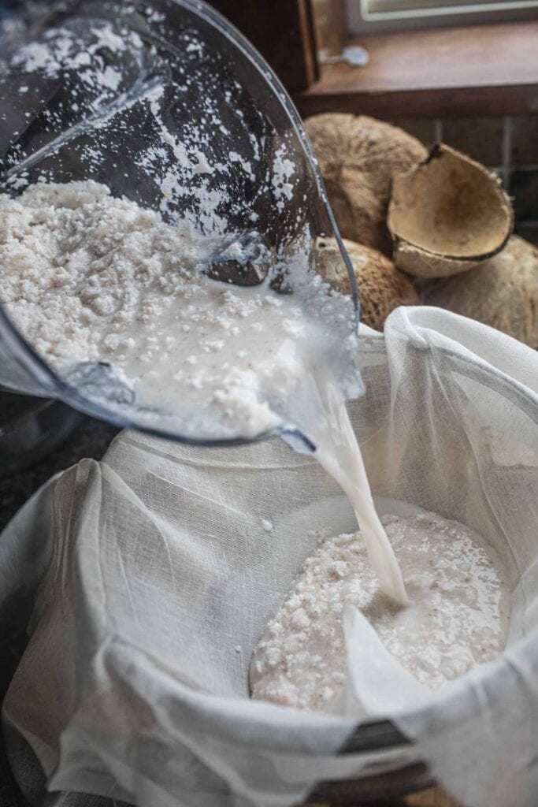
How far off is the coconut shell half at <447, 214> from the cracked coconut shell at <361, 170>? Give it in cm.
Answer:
about 7.6 cm
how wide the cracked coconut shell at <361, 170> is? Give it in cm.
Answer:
about 10.6 cm
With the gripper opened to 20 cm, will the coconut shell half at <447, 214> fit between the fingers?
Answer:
yep
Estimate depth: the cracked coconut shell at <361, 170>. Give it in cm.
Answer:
about 109.8 cm
